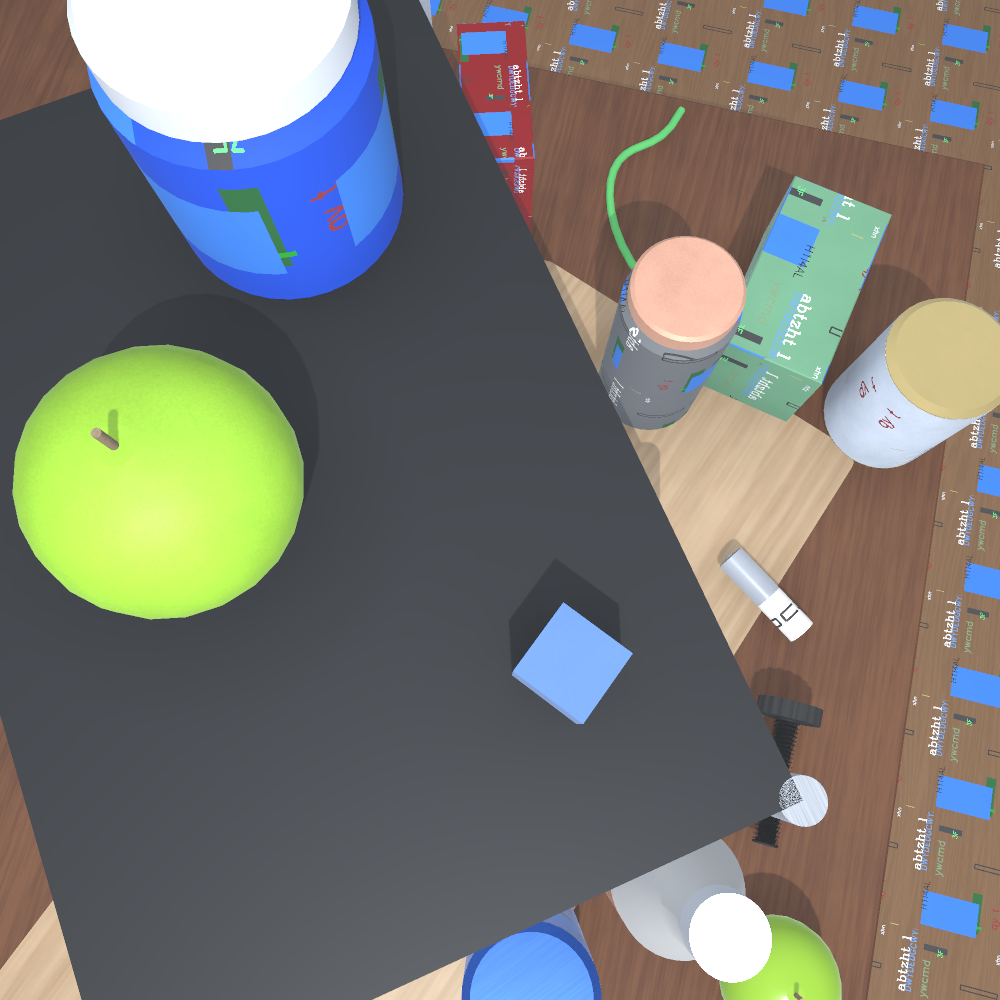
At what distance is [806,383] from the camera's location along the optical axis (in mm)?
555

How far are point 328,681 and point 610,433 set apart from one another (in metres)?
0.120

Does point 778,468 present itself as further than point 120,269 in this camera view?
Yes

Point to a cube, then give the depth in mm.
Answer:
[571, 664], 255 mm

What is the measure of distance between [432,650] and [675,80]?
63.69 inches

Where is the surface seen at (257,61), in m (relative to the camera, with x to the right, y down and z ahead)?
(-0.058, -0.105, 0.215)

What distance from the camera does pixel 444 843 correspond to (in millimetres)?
267

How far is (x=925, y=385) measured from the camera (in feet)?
1.662

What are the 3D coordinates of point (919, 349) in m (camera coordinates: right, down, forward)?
(0.238, -0.085, 0.512)

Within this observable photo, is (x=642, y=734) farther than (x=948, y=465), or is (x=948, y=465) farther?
(x=948, y=465)

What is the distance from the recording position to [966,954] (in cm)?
129.6

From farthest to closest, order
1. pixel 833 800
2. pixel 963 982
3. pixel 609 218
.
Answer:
1. pixel 963 982
2. pixel 609 218
3. pixel 833 800

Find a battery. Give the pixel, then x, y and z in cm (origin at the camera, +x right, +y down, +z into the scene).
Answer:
(766,594), at (16.8, 6.0, 57.1)

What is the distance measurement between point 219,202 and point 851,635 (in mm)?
484

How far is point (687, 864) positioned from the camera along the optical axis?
386 millimetres

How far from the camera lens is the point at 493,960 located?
42.6 cm

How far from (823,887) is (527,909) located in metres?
0.361

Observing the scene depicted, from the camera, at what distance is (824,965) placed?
1.602ft

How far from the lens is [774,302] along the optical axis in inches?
22.01
